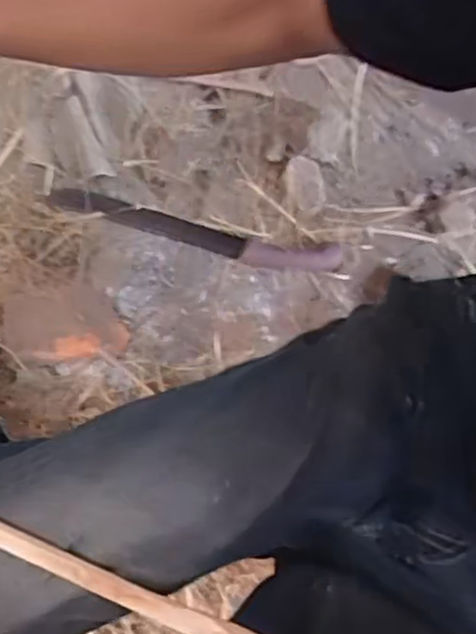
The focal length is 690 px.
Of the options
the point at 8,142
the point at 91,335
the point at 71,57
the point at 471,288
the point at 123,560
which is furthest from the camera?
the point at 8,142

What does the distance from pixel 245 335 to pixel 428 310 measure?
426 mm

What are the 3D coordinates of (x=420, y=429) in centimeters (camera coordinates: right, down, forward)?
(11.7, 7.5, 48.3)

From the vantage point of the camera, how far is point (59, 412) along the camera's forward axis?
837mm

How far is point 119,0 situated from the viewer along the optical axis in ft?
1.432

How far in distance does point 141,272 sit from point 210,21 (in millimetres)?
506

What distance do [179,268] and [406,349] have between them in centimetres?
49.0

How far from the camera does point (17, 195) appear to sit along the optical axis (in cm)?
94.2

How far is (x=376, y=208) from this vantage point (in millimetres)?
993

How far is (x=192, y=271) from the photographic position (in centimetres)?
93.4

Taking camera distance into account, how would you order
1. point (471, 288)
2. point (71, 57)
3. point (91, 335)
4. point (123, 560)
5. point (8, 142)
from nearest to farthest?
1. point (123, 560)
2. point (71, 57)
3. point (471, 288)
4. point (91, 335)
5. point (8, 142)

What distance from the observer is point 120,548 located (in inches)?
15.04

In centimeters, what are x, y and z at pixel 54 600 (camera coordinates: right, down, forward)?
(-10.0, 15.5, 36.0)

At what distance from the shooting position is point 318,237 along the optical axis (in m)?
0.963

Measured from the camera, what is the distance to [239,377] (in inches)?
18.86

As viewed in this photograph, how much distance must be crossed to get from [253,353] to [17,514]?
560 millimetres

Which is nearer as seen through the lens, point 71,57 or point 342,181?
point 71,57

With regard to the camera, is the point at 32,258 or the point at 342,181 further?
the point at 342,181

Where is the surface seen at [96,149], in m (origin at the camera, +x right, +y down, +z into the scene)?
(-0.202, -0.236, 0.964)

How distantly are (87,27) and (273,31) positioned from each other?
11.8 centimetres

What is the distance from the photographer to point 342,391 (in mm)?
458

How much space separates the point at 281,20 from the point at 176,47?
6.8cm

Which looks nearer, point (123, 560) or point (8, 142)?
point (123, 560)
